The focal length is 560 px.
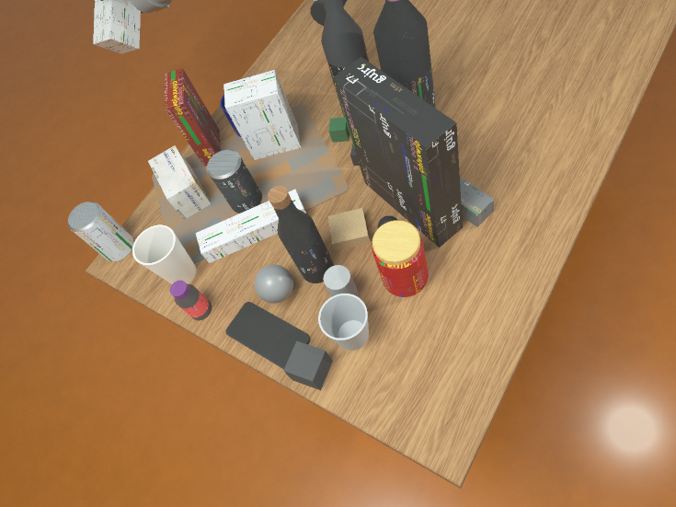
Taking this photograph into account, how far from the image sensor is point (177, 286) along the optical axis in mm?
939

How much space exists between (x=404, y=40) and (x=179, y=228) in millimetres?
556

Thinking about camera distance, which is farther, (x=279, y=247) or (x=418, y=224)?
(x=279, y=247)

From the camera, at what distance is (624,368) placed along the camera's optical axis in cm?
150.0

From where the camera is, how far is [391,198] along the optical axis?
3.282 ft

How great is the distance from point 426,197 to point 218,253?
0.411 m

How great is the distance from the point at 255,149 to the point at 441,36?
0.479 m

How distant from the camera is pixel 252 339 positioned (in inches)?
37.52

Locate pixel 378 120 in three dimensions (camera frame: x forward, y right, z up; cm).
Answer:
(80.9, 5.8, 19.2)

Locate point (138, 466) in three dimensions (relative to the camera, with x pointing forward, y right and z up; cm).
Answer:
(166.8, -59.2, -63.0)

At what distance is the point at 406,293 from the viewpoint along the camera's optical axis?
92.0cm

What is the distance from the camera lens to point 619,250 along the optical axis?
166.3 centimetres

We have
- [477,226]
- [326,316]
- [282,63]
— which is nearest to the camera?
[326,316]

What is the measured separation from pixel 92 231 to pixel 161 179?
16.1 cm

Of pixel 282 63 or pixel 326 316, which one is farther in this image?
pixel 282 63

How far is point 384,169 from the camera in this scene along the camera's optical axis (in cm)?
92.8

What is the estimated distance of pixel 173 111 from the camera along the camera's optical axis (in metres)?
1.042
